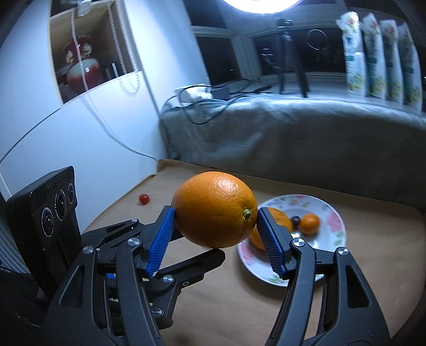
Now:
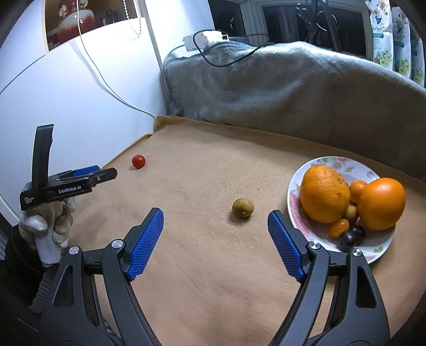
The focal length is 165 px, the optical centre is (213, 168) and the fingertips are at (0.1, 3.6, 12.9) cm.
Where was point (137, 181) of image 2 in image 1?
[143, 214]
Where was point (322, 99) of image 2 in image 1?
[280, 146]
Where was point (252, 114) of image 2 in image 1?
[228, 162]
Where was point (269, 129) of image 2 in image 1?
[243, 172]
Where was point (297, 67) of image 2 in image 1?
[257, 121]
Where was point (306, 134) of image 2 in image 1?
[271, 176]
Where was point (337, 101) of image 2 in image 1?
[293, 146]
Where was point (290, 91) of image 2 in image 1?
[253, 142]
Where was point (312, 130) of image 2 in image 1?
[276, 172]
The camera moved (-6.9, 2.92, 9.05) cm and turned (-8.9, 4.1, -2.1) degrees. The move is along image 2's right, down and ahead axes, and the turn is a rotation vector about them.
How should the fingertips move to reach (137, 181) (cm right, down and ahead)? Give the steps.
Match in image 1: (143, 214)
Lens distortion: small
Corrected for the turn = (143, 214) rotated by (8.9, -4.1, 2.1) degrees = (130, 186)
Disparity in x = 130 − 137 = -7 px, too small to triangulate
Estimated depth ≈ 32.6 cm
Right of the camera ≈ -16.3 cm
Down from the camera ≈ 2.8 cm
Offset = (right, down, depth) − fingertips = (-16.3, 2.8, 32.6) − (0.1, 3.6, 12.9) = (-16.4, -0.8, 19.7) cm
Between the fingers? no
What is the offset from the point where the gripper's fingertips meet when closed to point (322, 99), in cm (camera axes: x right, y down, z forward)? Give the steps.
Match in image 1: (280, 146)
Lens distortion: too large to triangulate
Estimated depth ≈ 21.0 cm
Right of the camera ≈ 17.9 cm
Down from the camera ≈ -11.3 cm
Offset = (right, down, depth) − fingertips = (17.9, -11.3, 21.0) − (0.1, 3.6, 12.9) = (17.8, -14.9, 8.1) cm
Between the fingers? no
